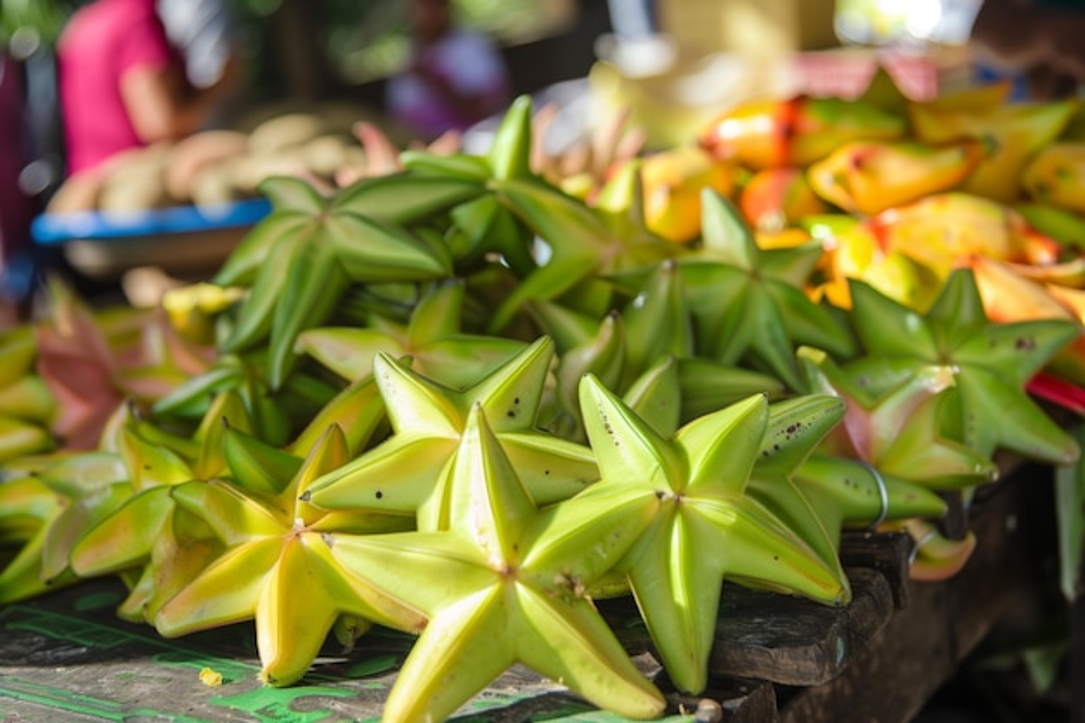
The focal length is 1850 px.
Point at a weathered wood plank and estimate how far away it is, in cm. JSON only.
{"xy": [798, 631], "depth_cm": 69.7}
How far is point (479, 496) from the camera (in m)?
0.677
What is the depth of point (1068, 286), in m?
0.955
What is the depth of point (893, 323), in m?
0.842
